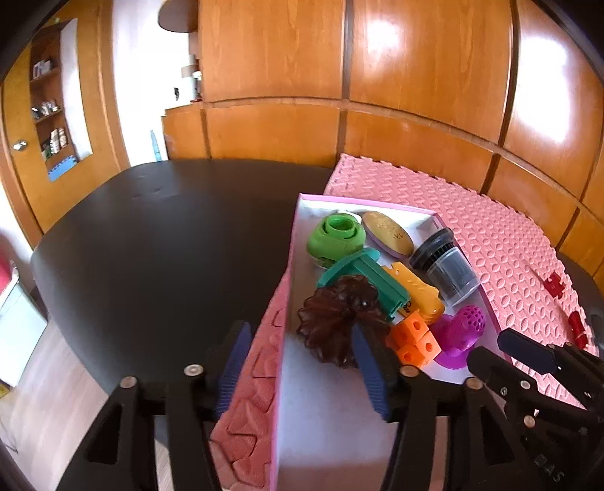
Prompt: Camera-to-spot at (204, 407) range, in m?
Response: Roughly 0.060 metres.

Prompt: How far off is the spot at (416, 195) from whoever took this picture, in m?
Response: Roughly 0.374 metres.

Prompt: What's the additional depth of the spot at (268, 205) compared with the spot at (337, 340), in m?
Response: Roughly 0.232 metres.

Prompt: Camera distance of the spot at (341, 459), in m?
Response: Roughly 0.109 metres.

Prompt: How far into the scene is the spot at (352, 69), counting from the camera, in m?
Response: Roughly 0.360 metres.

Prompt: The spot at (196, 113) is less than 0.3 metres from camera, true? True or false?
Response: False.

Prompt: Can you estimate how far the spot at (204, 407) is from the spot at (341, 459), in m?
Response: Roughly 0.111 metres.

